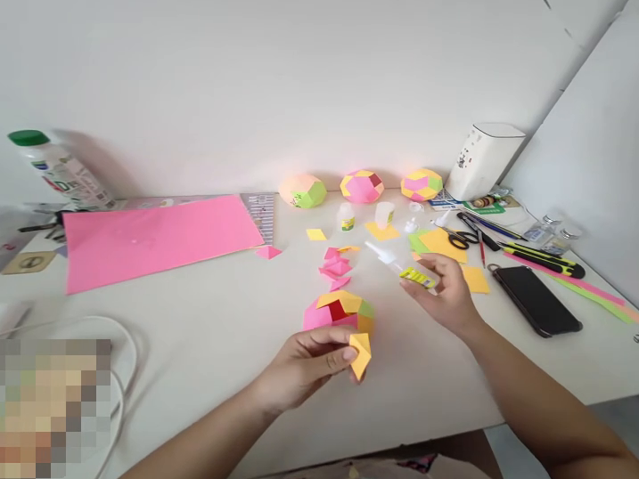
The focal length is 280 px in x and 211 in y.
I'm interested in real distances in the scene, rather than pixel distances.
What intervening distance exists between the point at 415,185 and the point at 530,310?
1.234ft

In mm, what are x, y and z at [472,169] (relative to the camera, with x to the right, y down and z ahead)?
(328, -200, 563)

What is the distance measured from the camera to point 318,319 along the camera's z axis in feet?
1.142

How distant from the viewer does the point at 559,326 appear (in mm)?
379

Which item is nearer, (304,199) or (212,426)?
(212,426)

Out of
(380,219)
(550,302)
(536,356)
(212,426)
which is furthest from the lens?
(380,219)

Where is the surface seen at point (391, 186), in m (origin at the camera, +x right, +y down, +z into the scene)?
(0.176, -0.168, 0.661)

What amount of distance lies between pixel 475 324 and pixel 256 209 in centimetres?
50.0

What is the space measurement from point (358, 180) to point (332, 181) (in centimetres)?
6.2

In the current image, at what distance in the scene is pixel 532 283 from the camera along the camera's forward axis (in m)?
0.442

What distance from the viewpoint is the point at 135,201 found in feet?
2.276

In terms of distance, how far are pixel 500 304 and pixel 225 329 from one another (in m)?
0.416

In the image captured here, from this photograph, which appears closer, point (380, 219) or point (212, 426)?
point (212, 426)

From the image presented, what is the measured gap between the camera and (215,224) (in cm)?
59.0

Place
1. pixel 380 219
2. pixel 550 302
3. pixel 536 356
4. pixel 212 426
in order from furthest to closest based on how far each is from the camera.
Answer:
pixel 380 219 > pixel 550 302 > pixel 536 356 > pixel 212 426

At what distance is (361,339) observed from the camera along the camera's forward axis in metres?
0.265

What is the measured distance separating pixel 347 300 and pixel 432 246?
265mm

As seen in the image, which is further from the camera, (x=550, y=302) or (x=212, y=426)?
(x=550, y=302)

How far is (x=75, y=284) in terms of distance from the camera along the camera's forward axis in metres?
0.508

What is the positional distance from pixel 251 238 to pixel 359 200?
246mm

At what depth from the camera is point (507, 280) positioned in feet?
1.451

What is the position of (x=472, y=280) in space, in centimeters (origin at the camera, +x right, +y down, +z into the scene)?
(26.9, 9.6, 46.5)

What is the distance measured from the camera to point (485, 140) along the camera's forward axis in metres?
0.497
